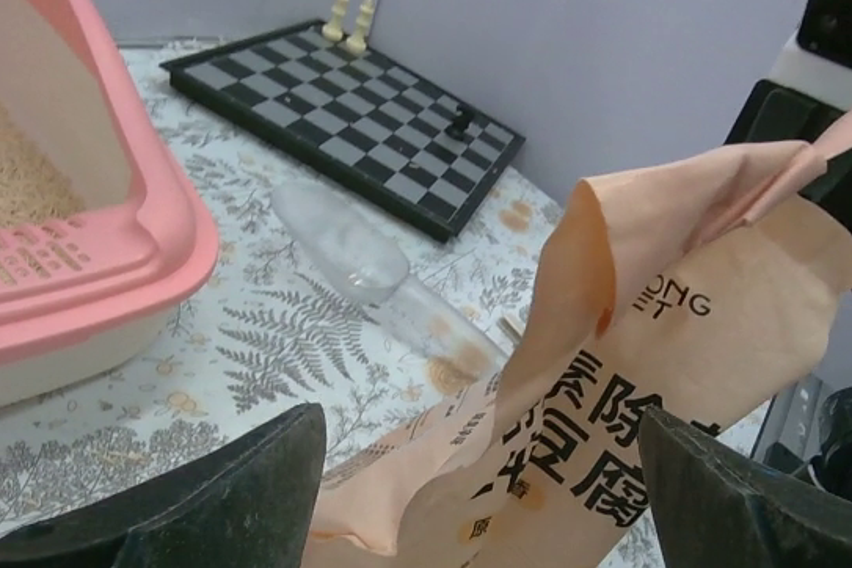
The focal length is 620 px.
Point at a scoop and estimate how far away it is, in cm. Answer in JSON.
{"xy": [363, 264], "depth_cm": 49.2}
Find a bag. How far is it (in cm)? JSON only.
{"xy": [471, 521], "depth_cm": 20.1}
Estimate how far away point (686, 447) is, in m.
0.118
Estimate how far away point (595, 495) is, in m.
0.215
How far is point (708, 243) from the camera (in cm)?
18.2
